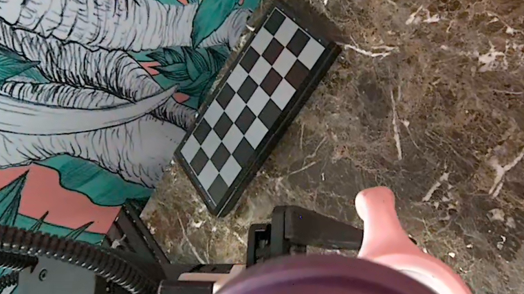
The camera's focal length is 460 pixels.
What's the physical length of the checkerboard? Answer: 10.9 inches
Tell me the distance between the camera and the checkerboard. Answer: 25.7 inches
